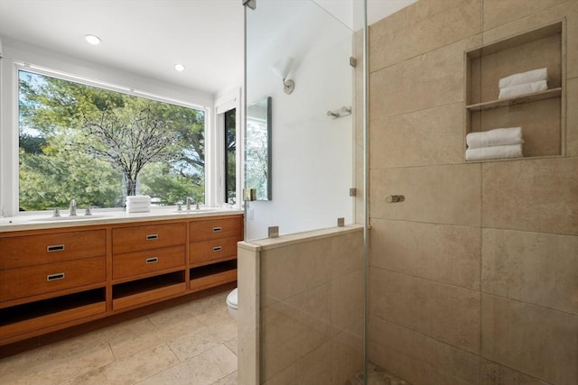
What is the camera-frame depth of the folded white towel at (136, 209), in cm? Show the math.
Edges: (126, 209), (150, 209)
Actual span across the view ≈ 24.8 cm
Span in the image = 150 − 126 = 24 px
Focal length ≈ 250 px
Distance = focal length × actual span / span in the image = 250 × 24.8 / 24 = 258.3 cm
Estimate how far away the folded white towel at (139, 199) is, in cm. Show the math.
Edges: (125, 198), (150, 199)
Actual span across the view ≈ 26.1 cm
Span in the image = √((150 − 125)² + (199 − 198)²) = 25 px
Distance = focal length × actual span / span in the image = 250 × 26.1 / 25 = 261.0 cm
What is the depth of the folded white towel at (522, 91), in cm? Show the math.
Edges: (498, 94), (547, 85)
Actual span across the view ≈ 21.2 cm
Span in the image = √((547 − 498)² + (94 − 85)²) = 50 px
Distance = focal length × actual span / span in the image = 250 × 21.2 / 50 = 106.0 cm
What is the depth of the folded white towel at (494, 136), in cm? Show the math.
Edges: (466, 140), (522, 135)
Actual span across the view ≈ 25.3 cm
Span in the image = √((522 − 466)² + (140 − 135)²) = 56 px
Distance = focal length × actual span / span in the image = 250 × 25.3 / 56 = 112.9 cm
